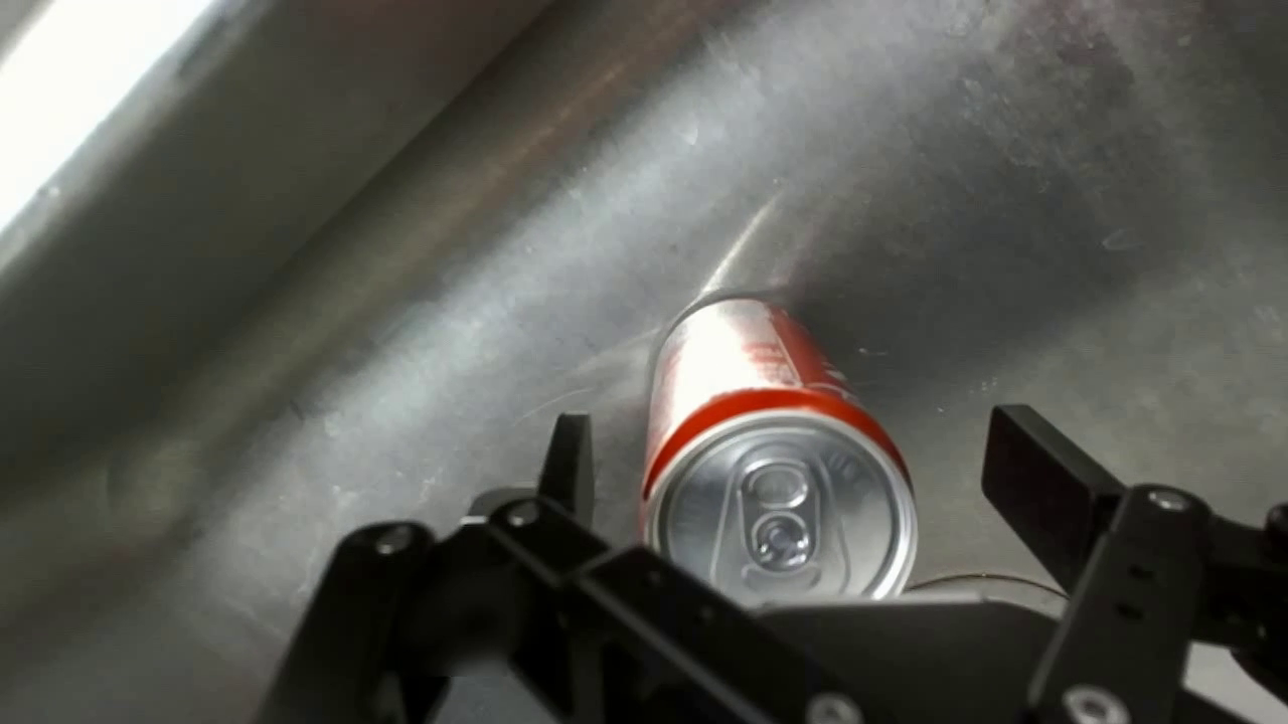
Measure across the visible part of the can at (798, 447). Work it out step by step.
Actual span ≈ 4.9 cm
Endpoints: (646, 456), (892, 442)
Span in the image = sqrt((892 - 646)^2 + (456 - 442)^2) = 246 px
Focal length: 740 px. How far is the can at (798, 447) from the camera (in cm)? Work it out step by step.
Depth = focal length * actual span / span in the image = 740 * 4.9 / 246 = 14.7 cm
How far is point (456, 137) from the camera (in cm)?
21.9
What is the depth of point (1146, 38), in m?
0.205
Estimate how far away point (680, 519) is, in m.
0.147
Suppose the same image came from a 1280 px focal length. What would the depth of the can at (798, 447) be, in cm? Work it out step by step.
Depth = focal length * actual span / span in the image = 1280 * 4.9 / 246 = 25.5 cm
